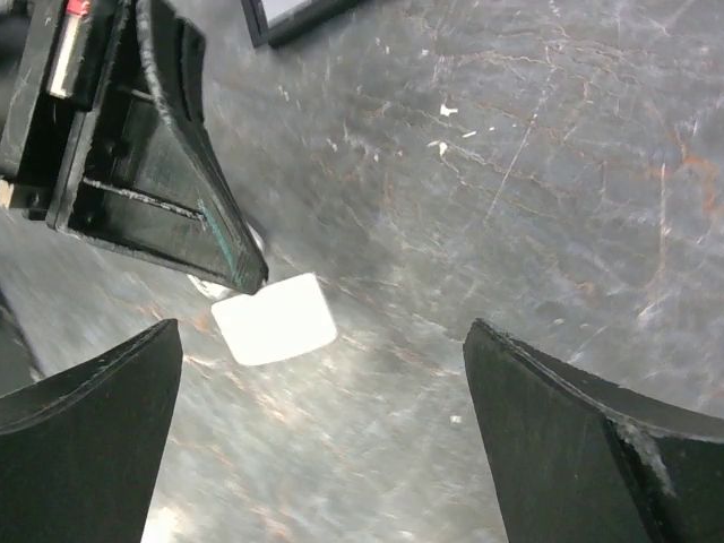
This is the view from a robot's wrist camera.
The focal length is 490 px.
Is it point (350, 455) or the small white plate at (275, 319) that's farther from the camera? Point (350, 455).
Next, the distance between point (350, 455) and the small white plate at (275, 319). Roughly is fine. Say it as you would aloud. One hundred twenty millimetres.
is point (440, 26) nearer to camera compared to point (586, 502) No.
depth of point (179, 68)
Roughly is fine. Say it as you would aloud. One hundred ninety-six millimetres.
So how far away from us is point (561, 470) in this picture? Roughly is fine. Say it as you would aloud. Ninety-one millimetres.
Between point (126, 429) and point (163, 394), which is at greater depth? Point (163, 394).
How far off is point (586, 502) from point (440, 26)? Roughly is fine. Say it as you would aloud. Three hundred eleven millimetres.
